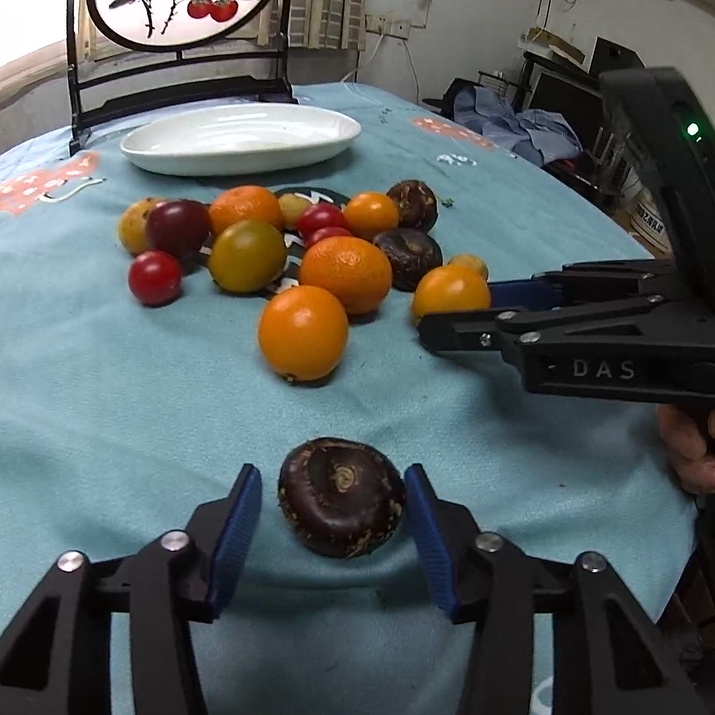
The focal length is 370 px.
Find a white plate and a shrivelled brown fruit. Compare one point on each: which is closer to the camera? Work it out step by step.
White plate: at (246, 138), depth: about 35.2 cm
Shrivelled brown fruit: at (342, 499), depth: about 10.9 cm
Compare the depths: 10.9 < 35.2
Closer to the camera: shrivelled brown fruit
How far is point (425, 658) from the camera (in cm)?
8.7
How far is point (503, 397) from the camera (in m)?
0.16
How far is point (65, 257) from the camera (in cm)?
19.8
